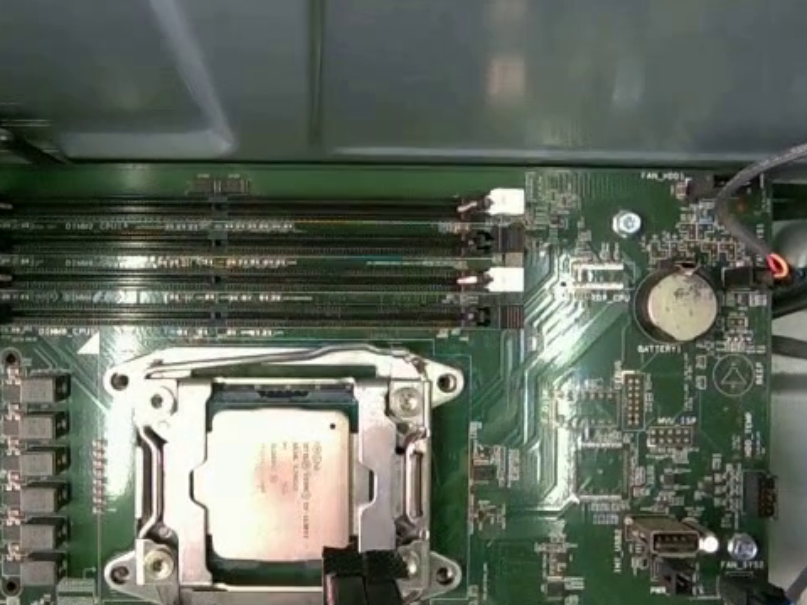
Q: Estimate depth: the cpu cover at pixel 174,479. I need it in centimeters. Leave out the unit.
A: 19
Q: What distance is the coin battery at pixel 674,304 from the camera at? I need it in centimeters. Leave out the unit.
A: 19
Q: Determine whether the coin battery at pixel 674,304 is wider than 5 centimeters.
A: no
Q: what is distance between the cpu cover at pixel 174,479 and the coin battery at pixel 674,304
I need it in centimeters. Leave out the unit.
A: 15
